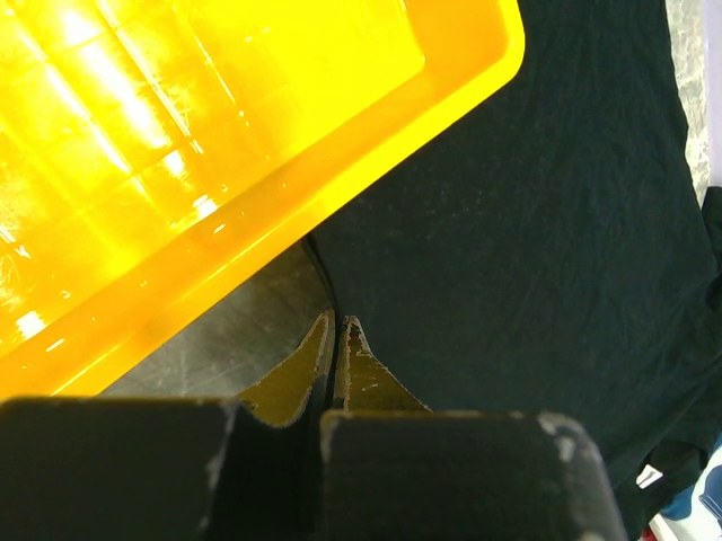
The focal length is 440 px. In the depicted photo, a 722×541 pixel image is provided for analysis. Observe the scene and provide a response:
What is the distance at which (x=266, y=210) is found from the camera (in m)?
0.192

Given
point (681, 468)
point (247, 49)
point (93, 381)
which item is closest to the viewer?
point (93, 381)

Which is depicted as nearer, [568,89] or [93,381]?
[93,381]

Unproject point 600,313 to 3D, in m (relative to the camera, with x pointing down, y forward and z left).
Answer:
(0.040, 0.436, -0.240)

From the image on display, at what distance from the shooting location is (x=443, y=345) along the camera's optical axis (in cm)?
32.2

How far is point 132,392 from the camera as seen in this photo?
0.690 ft

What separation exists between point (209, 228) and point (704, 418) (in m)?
0.695

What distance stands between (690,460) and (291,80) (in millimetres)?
683

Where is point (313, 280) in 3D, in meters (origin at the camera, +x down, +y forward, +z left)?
(0.004, 0.252, 0.026)

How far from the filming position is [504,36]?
0.215m

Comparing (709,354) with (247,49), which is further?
(709,354)

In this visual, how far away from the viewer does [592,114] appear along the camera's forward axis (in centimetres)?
36.4

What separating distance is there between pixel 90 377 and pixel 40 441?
13.2 centimetres

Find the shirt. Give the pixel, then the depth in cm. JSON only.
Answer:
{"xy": [542, 225], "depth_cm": 35.7}

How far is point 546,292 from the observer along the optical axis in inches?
14.91

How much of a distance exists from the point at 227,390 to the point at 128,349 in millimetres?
94

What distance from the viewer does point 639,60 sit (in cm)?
38.2

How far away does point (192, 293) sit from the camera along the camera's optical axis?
0.159 meters
